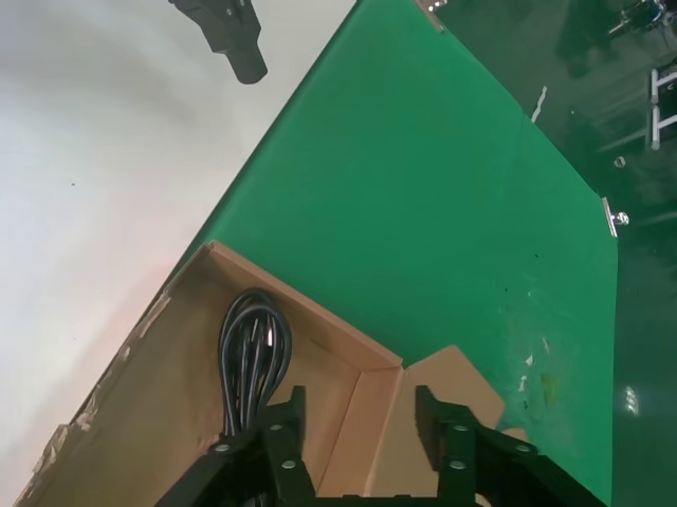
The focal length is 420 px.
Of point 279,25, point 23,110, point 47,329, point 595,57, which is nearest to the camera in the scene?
point 47,329

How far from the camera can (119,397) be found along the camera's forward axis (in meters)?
0.26

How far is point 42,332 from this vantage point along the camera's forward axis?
0.25m

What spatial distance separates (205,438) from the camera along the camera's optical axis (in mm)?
288

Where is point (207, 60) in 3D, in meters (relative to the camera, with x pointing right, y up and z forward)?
(-0.120, 0.177, 0.372)

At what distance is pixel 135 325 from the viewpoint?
0.940ft

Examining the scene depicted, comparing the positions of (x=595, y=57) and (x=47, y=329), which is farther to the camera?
(x=595, y=57)

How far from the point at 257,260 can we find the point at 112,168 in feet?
0.42

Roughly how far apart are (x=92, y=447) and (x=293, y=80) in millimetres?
357

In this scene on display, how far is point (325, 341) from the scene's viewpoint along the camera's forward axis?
34.1 centimetres

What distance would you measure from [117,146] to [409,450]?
0.32 meters

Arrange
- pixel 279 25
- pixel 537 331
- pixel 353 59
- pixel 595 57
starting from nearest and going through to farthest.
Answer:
pixel 279 25 → pixel 353 59 → pixel 537 331 → pixel 595 57

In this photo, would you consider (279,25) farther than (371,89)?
No

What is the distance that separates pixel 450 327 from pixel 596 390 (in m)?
0.28

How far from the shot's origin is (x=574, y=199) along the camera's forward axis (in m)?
0.68

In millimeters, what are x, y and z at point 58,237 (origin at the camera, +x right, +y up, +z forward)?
(-186, 12, 271)

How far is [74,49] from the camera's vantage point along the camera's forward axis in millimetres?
308

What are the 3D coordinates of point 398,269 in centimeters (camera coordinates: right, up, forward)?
(5.9, -1.4, 42.9)

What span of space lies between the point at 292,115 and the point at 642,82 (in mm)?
3629

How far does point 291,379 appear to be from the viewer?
33.3cm

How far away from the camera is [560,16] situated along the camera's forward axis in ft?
8.14

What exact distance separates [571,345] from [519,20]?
2.14 meters

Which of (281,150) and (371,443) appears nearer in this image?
(371,443)
